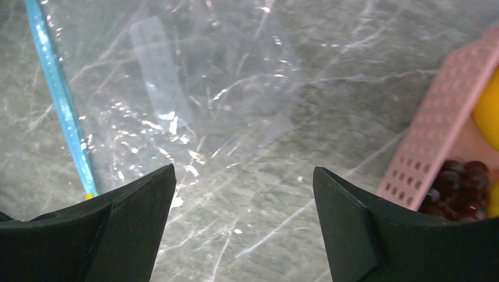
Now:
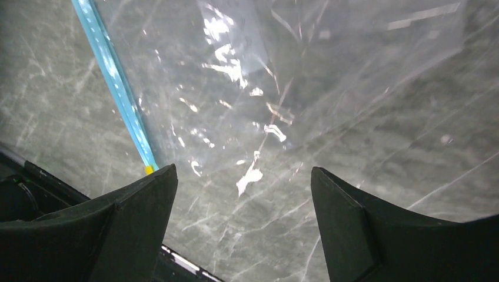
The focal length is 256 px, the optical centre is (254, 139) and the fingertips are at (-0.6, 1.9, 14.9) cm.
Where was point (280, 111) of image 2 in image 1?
[197, 156]
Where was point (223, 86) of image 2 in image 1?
[157, 135]
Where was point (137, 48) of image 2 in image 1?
[91, 101]
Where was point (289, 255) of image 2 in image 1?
[201, 266]
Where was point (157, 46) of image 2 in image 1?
[108, 102]
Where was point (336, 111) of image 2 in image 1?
[234, 157]
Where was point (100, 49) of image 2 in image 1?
[60, 99]
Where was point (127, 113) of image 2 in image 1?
[76, 149]
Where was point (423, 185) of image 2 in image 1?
[289, 208]
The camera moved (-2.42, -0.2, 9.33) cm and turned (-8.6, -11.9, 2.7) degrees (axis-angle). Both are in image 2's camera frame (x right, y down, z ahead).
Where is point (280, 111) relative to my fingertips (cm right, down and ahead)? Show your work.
Match in image 1: (197, 156)
Lens distortion: small
Corrected for the turn = (197, 156) rotated by (8.6, 11.9, -2.7) degrees = (251, 119)
Parallax in x = 251 - 280 = -29 px
Pixels from centre = 251 - 254 = -3 px
Depth = (focal length * move right - pixels from centre * move ahead) / parallax = (256 * (-2.42) - (-3) * 9.33) / (-29) = (-619.52 - (-27.99)) / (-29) = -591.53 / (-29) = 20.4 cm
Right of the camera = (x - centre x) * depth / focal length = (280 - 254) * 20.4 / 256 = 2.1 cm
Down from the camera = (y - centre y) * depth / focal length = (111 - 139) * 20.4 / 256 = -2.2 cm
From the fingertips = (right, down, depth) - fingertips = (2.1, -2.2, 20.4) - (-0.6, 1.9, 14.9) = (2.7, -4.1, 5.5) cm
If I closed now, would that point be between the fingertips? no
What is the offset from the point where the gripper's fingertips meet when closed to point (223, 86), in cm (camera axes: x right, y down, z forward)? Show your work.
Match in image 1: (157, 135)
Lens distortion: small
Corrected for the turn = (157, 135) rotated by (8.6, 11.9, -2.7) degrees = (212, 101)
Parallax in y = 101 - 86 = 15 px
Pixels from centre = 101 - 139 = -38 px
Depth = (focal length * move down - pixels from centre * move ahead) / parallax = (256 * (-0.2) - (-38) * 9.33) / 15 = (-51.2 - (-354.54)) / 15 = 303.34 / 15 = 20.2 cm
Right of the camera = (x - centre x) * depth / focal length = (223 - 254) * 20.2 / 256 = -2.4 cm
Down from the camera = (y - centre y) * depth / focal length = (86 - 139) * 20.2 / 256 = -4.2 cm
From the fingertips = (right, down, depth) - fingertips = (-2.4, -4.2, 20.2) - (-0.6, 1.9, 14.9) = (-1.8, -6.1, 5.3) cm
If I closed now, would that point be between the fingertips? no
